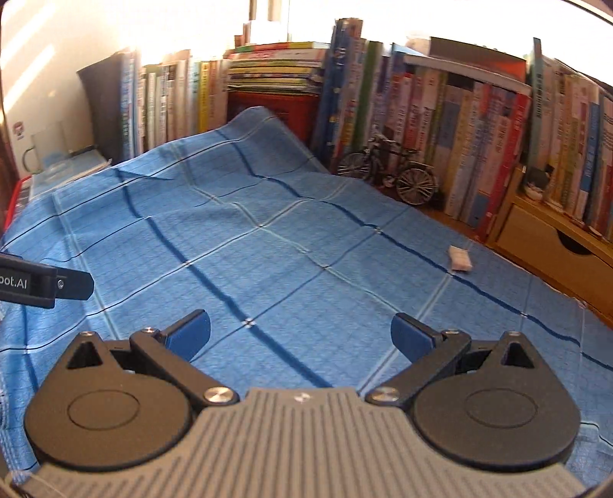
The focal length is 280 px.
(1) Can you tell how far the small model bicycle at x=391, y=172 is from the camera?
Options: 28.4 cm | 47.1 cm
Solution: 47.1 cm
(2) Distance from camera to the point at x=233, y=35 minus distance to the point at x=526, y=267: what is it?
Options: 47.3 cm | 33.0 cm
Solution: 33.0 cm
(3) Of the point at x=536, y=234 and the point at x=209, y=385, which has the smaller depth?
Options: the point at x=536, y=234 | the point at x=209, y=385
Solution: the point at x=209, y=385
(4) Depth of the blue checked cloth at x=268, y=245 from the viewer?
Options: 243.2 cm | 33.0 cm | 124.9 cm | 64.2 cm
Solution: 33.0 cm
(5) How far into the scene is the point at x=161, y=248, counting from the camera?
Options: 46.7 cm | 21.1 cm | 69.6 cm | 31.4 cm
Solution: 31.4 cm
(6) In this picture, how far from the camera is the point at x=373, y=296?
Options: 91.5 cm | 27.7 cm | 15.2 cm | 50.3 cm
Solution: 27.7 cm
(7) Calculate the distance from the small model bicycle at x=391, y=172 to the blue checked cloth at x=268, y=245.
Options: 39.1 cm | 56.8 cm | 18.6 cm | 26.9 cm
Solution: 26.9 cm
